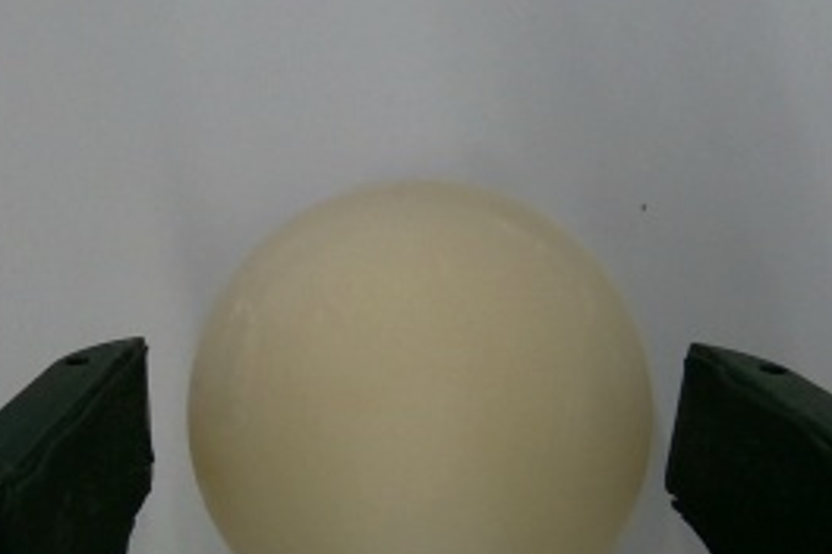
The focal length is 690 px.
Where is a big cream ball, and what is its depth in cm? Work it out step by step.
Position in the image: (420, 379)
Opposite edges: (190, 415), (650, 415)
Size in pixels = 650 - 190 = 460 px
Actual size ≈ 6.2 cm
Depth = focal length × actual size / size in pixels = 690 × 6.2 / 460 = 9.3 cm
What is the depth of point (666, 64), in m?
0.13
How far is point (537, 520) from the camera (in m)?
0.09
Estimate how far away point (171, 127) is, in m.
0.13
